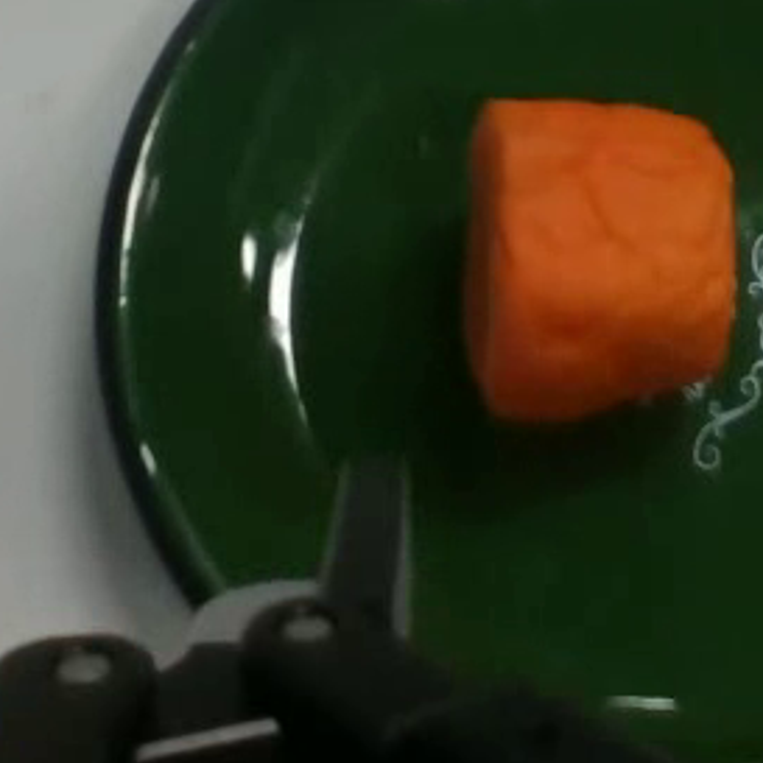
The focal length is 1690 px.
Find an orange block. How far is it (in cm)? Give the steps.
Location: (602, 224)
Endpoints: (600, 104), (600, 409)
Apparent size = 409 - 104 = 305 px
Real size ≈ 5.7 cm
Depth = focal length · real size / apparent size = 1690 · 5.7 / 305 = 31.6 cm
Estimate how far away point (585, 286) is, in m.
0.298
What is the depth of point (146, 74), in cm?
36.5
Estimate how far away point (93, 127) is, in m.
0.360
